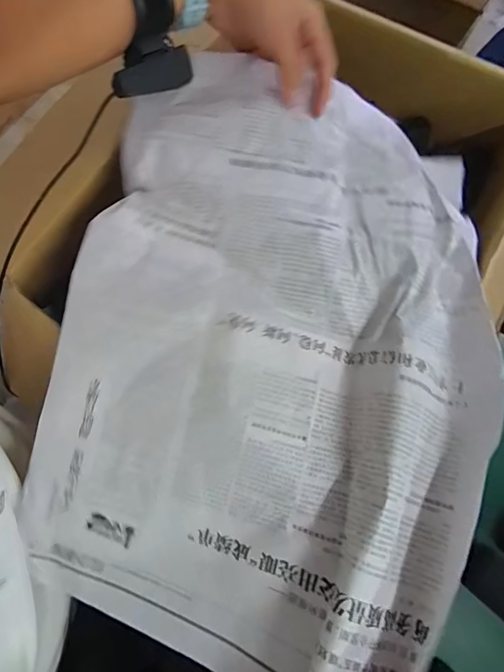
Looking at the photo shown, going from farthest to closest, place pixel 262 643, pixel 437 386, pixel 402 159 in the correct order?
1. pixel 402 159
2. pixel 437 386
3. pixel 262 643

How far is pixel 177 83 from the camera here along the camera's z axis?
0.361 meters

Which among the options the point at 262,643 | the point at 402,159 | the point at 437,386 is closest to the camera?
the point at 262,643

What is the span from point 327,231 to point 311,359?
0.367ft

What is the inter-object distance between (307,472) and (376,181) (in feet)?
0.882

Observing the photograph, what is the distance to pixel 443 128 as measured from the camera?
56.2 centimetres

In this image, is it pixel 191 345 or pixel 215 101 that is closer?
pixel 191 345

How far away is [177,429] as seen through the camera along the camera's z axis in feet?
1.081

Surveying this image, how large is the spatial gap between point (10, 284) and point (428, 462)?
382 mm

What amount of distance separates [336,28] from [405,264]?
0.342 m

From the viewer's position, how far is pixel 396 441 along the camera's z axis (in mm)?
323

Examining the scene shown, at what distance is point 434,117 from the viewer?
556 millimetres

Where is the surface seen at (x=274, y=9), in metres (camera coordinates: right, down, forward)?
(0.014, -0.268, 0.329)

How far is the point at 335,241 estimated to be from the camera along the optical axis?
0.367 metres

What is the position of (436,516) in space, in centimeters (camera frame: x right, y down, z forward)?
(12.9, 13.2, 33.7)

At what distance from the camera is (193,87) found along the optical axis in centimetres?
38.1

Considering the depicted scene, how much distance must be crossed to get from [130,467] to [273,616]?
152 millimetres

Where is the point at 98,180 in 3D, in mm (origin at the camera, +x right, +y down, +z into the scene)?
(-165, -165, 394)

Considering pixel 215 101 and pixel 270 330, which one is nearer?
pixel 270 330

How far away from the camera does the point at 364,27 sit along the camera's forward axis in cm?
49.8

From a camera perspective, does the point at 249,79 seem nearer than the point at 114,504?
No

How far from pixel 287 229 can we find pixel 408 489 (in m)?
0.223

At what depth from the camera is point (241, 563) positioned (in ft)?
1.083
